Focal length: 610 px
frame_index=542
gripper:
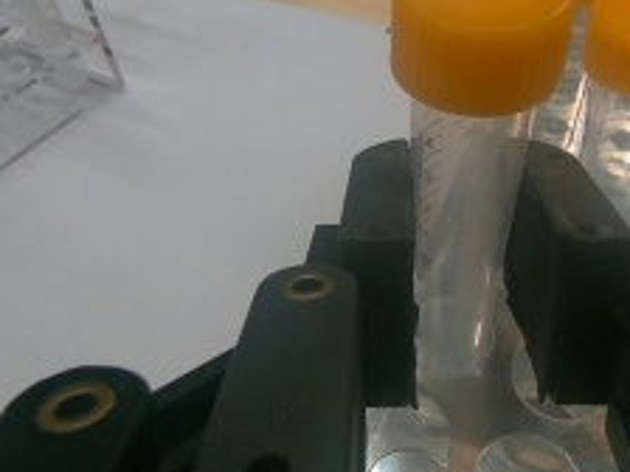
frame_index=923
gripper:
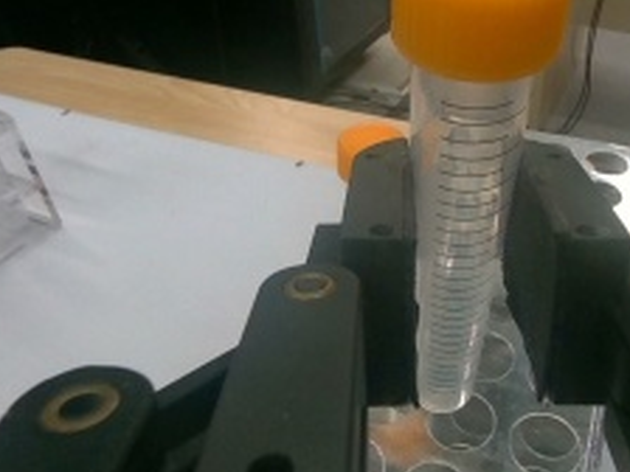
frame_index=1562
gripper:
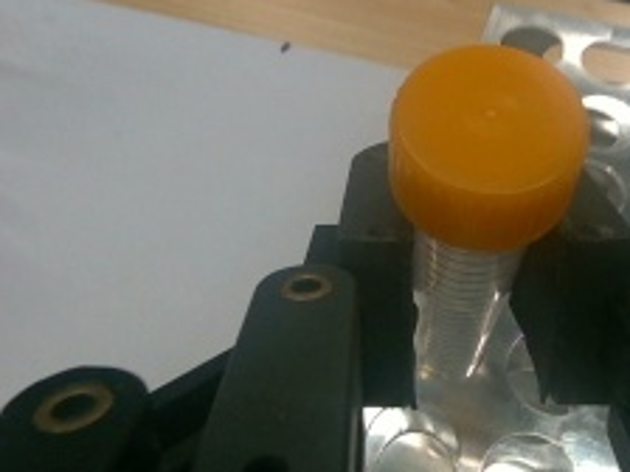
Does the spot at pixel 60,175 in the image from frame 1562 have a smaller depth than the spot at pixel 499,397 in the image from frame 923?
Nope
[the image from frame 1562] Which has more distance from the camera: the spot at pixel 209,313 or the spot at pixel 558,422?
The spot at pixel 209,313
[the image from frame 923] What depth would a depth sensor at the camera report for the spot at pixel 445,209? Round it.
~8 centimeters
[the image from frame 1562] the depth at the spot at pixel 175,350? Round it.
~22 centimeters
